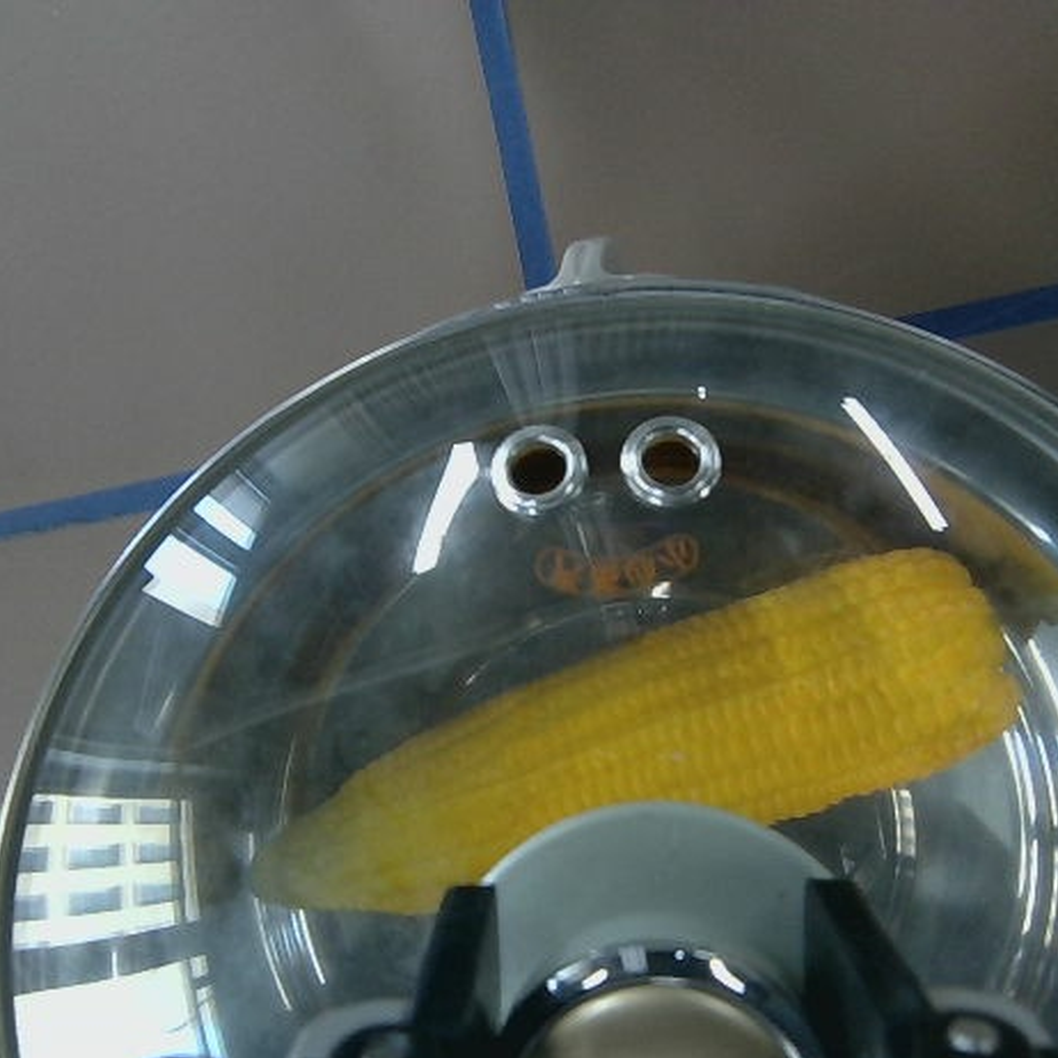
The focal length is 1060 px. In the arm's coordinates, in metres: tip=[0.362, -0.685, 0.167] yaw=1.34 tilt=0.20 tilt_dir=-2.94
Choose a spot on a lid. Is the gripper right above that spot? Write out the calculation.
Lid: pixel (376, 548)
Going straight down, the gripper lands at: (648, 940)
Error right in the picture: about -0.058 m
Error up in the picture: about 0.067 m
Picture right, in the arm's axes = (cos(yaw), sin(yaw)) = (cos(1.34), sin(1.34)) = (0.229, 0.973)
Picture up, in the arm's axes = (-sin(yaw), cos(yaw)) = (-0.973, 0.229)
Move = error right * picture right + error up * picture up = -0.058 * (0.229, 0.973) + 0.067 * (-0.973, 0.229) = (-0.078, -0.041) m
Goal = tip + move = (0.362, -0.685) + (-0.078, -0.041) = (0.284, -0.726) m
Length of the move = sqrt((-0.078)^2 + (-0.041)^2) = 0.088 m
Lined up (within 0.02 m)? 0.088 >= 0.02, so no
